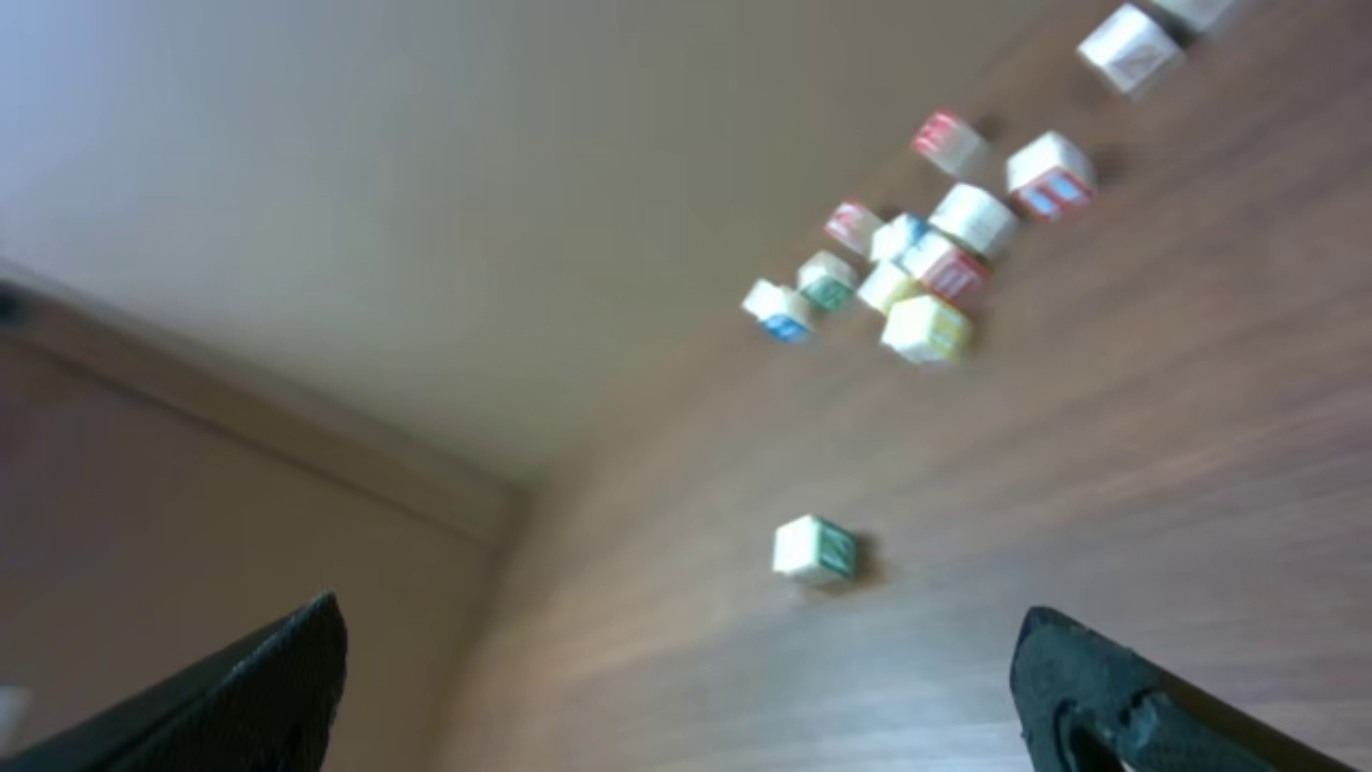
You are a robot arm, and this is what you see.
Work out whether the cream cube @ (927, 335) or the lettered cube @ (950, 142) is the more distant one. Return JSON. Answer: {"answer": "lettered cube"}
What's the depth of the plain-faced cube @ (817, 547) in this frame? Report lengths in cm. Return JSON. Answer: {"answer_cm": 39.7}
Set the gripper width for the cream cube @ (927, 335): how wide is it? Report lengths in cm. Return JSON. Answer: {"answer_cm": 4.8}
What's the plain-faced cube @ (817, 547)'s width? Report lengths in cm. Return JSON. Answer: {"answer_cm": 4.7}
